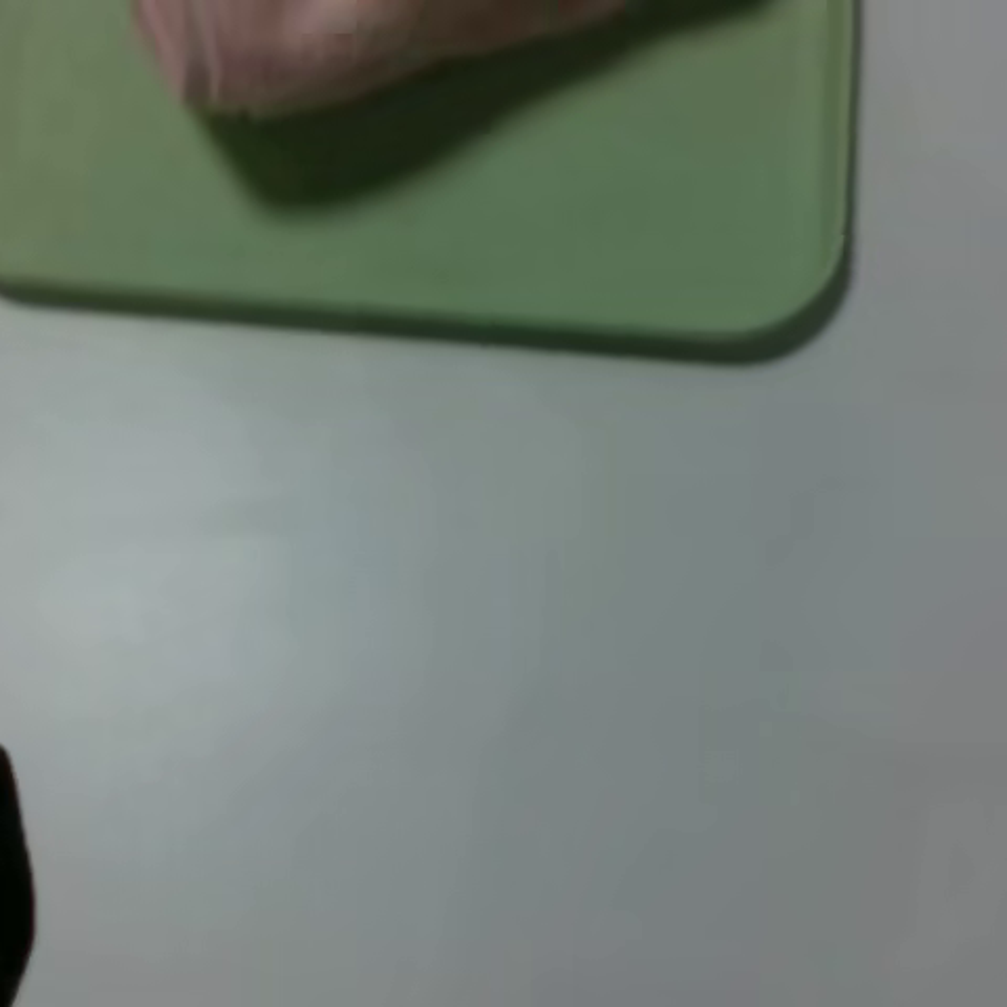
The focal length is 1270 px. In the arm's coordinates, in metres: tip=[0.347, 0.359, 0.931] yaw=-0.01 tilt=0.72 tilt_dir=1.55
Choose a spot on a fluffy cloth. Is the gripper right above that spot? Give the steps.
Fluffy cloth: pixel (269, 57)
Going straight down, the gripper lands at: (506, 889)
Gap right in the image ≈ -0.062 m
Gap up in the image ≈ 0.211 m
Image right, in the arm's axes = (cos(yaw), sin(yaw)) = (cos(-0.01), sin(-0.01)) = (1.000, -0.010)
Image up, in the arm's axes = (-sin(yaw), cos(yaw)) = (0.010, 1.000)
Move = gap right × image right + gap up × image up = -0.062 × (1.000, -0.010) + 0.211 × (0.010, 1.000) = (-0.060, 0.212) m
Target = tip + move = (0.347, 0.359) + (-0.060, 0.212) = (0.287, 0.571) m
Distance to move = √((-0.060)² + 0.212²) = 0.220 m
Lined up (within 0.02 m)? 0.220 ≥ 0.02, so no
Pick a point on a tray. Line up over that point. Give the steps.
Tray: pixel (628, 183)
Going straight down, the gripper lands at: (506, 889)
Gap right in the image ≈ 0.036 m
Gap up in the image ≈ 0.189 m
Image right, in the arm's axes = (cos(yaw), sin(yaw)) = (cos(-0.01), sin(-0.01)) = (1.000, -0.010)
Image up, in the arm's axes = (-sin(yaw), cos(yaw)) = (0.010, 1.000)
Move = gap right × image right + gap up × image up = 0.036 × (1.000, -0.010) + 0.189 × (0.010, 1.000) = (0.038, 0.189) m
Target = tip + move = (0.347, 0.359) + (0.038, 0.189) = (0.385, 0.548) m
Distance to move = √(0.038² + 0.189²) = 0.193 m
Lined up before moving (within 0.02 m)? 0.193 ≥ 0.02, so no
